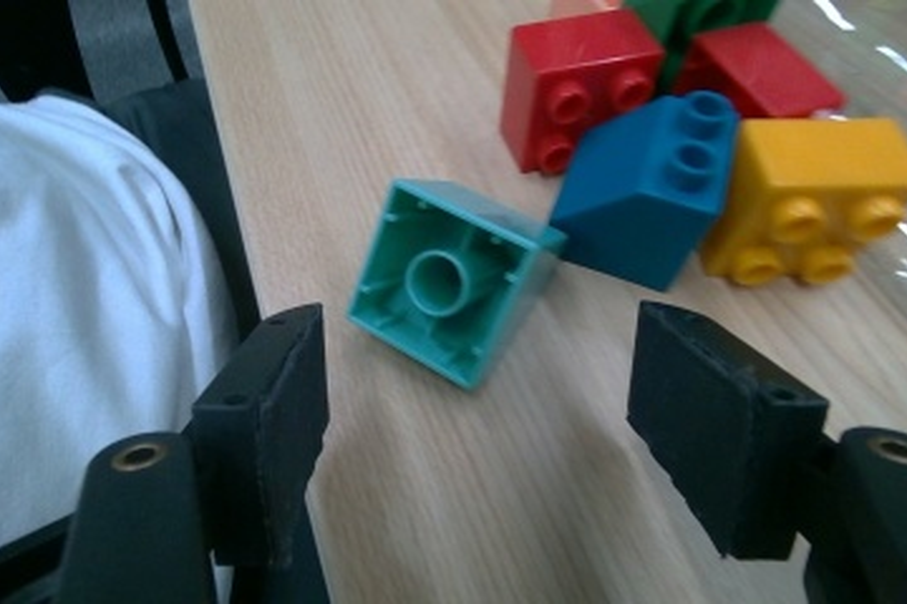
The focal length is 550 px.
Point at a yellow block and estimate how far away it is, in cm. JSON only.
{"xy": [820, 192], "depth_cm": 10.6}
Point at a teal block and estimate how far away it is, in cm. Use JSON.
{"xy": [454, 280], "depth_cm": 11.4}
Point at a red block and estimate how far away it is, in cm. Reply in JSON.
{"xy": [573, 84], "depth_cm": 12.5}
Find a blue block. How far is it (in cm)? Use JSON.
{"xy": [648, 190], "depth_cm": 10.9}
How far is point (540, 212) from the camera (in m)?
0.142
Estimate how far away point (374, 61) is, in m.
0.175
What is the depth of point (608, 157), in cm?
12.4
